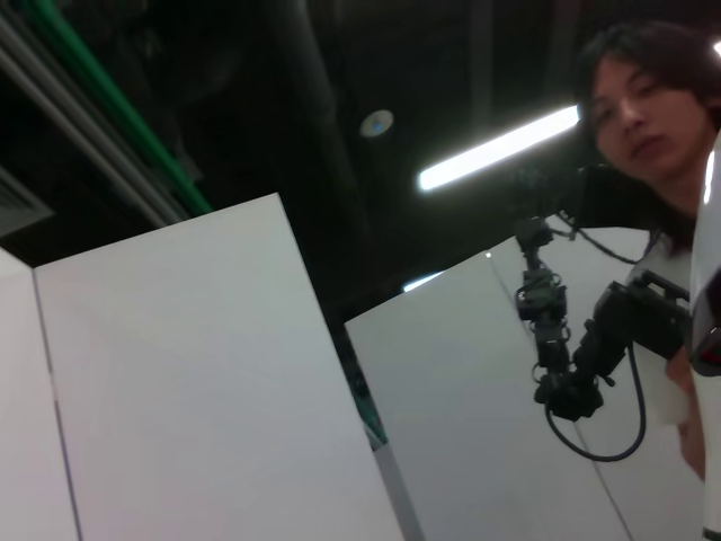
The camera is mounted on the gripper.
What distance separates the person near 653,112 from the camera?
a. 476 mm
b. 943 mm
b. 943 mm
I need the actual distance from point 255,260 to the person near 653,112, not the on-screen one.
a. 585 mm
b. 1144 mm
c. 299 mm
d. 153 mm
a. 585 mm
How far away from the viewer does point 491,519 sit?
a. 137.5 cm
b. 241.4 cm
a. 137.5 cm
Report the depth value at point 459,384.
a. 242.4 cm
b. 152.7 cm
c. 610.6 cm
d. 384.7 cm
b. 152.7 cm
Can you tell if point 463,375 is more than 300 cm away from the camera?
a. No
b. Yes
a. No
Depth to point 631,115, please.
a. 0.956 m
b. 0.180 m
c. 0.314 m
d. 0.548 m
a. 0.956 m
